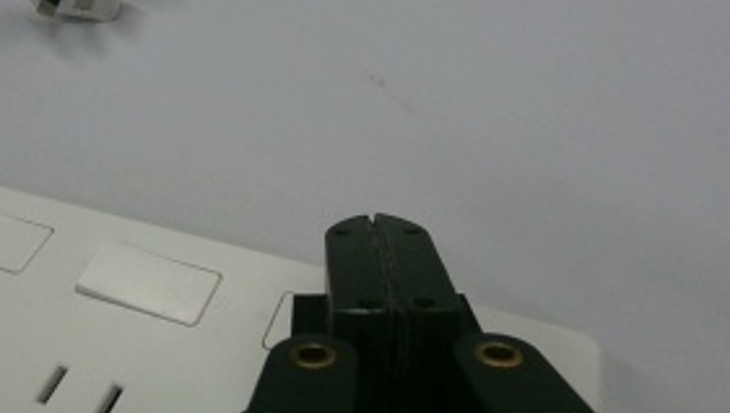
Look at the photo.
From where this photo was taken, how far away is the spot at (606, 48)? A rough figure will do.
22 centimetres

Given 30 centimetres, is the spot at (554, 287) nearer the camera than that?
yes

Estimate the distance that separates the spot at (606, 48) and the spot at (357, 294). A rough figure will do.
18 centimetres

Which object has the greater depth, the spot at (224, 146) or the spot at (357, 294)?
the spot at (224, 146)

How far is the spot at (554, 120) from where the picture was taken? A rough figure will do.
19 centimetres

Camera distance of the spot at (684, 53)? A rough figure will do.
22 centimetres

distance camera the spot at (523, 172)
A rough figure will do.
17 centimetres

